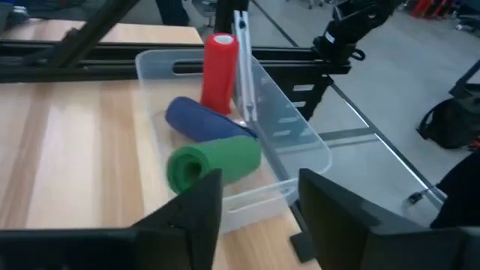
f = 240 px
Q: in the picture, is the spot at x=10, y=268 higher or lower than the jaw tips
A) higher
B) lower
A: B
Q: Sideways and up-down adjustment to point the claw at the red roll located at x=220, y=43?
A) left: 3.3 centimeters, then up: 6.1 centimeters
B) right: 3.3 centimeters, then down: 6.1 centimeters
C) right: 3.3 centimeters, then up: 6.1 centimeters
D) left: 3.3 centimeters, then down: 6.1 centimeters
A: A
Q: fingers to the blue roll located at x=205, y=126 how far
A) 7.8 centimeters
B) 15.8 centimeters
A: B
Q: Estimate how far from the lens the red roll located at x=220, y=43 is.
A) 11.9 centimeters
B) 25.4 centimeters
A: B
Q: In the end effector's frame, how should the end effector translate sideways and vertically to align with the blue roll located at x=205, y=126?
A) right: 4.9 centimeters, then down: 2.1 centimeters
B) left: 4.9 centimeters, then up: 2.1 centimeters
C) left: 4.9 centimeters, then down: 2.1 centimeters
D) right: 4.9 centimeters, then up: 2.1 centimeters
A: C
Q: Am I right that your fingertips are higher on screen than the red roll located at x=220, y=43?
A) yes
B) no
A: B
